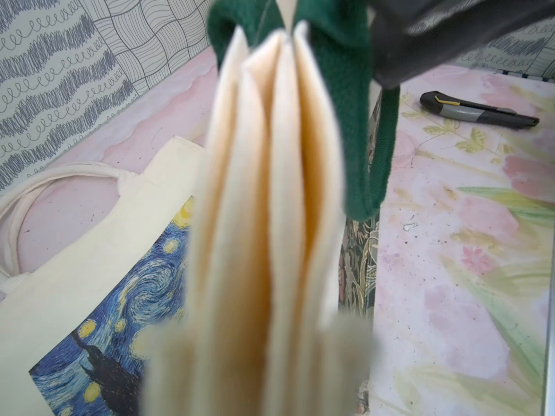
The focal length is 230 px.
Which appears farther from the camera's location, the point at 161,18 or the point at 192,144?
the point at 161,18

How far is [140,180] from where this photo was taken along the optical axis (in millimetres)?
347

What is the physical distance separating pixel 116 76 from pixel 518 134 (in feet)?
2.349

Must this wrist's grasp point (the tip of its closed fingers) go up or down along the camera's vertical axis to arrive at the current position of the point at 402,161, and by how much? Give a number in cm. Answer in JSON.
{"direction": "up", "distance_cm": 11.1}

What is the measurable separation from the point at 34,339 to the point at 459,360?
0.425 m

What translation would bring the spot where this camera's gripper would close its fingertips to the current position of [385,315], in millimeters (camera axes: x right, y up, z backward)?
(106, -54, -139)

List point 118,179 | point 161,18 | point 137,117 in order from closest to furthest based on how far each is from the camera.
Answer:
1. point 118,179
2. point 137,117
3. point 161,18

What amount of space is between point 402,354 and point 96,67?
2.123 feet

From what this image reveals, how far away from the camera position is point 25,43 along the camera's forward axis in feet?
1.221

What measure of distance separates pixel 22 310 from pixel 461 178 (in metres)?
0.558

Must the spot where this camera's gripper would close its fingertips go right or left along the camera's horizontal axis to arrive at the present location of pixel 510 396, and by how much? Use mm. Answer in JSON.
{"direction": "right", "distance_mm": 191}

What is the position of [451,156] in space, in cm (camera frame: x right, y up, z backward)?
(24.5, 6.8, -32.1)

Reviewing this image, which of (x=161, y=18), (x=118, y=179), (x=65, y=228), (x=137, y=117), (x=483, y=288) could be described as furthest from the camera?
(x=161, y=18)

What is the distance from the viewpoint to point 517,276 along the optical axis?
0.236 metres

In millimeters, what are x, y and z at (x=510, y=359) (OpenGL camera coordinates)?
(207, -126, -204)

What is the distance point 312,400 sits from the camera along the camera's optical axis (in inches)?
2.37

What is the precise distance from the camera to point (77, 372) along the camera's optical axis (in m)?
0.235

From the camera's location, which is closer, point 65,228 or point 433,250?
point 433,250

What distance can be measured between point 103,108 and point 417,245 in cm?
61.5

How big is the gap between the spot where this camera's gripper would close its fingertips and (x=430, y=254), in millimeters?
235

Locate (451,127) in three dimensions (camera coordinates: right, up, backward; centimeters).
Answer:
(26.7, 11.6, -34.9)

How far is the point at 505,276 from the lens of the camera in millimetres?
237

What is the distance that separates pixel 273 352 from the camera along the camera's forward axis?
6.1cm

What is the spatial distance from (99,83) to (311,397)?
611 mm

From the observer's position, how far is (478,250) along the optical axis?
253mm

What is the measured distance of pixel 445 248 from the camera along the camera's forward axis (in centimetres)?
26.0

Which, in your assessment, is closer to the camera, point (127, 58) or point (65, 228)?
point (65, 228)
